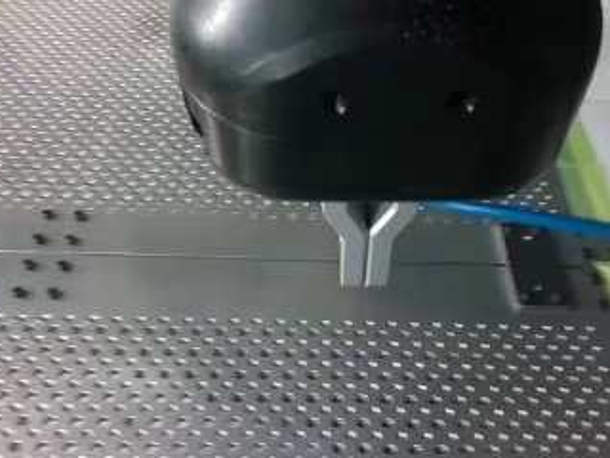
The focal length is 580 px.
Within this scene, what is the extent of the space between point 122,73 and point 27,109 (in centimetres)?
11.8

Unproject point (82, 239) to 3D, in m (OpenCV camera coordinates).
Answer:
(-0.211, 0.010, 0.557)

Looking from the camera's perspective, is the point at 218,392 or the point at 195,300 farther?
the point at 195,300

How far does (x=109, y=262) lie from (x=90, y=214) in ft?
0.213

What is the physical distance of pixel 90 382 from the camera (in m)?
0.466

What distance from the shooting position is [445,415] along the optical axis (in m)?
0.460

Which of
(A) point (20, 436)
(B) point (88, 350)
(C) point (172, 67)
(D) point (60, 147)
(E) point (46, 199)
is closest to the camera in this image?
(A) point (20, 436)

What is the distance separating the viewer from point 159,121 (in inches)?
26.33

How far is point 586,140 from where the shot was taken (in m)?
0.676

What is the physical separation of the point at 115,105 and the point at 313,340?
378mm

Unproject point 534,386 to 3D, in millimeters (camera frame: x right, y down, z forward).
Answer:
(193, 132, 479)

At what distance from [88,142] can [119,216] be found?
0.118 metres

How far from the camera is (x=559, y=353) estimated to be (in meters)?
0.498

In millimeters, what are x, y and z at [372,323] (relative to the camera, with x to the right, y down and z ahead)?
(60, 84, 512)

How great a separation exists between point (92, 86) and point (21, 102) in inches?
3.11

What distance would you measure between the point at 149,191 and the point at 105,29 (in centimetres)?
30.5

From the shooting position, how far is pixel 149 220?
576 millimetres

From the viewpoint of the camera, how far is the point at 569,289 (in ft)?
1.775

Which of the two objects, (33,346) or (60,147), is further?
(60,147)

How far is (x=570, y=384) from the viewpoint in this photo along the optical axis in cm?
48.0

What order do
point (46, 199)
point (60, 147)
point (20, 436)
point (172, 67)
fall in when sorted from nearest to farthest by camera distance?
1. point (20, 436)
2. point (46, 199)
3. point (60, 147)
4. point (172, 67)

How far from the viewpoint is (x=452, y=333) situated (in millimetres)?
507

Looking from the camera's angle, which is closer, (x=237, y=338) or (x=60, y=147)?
(x=237, y=338)
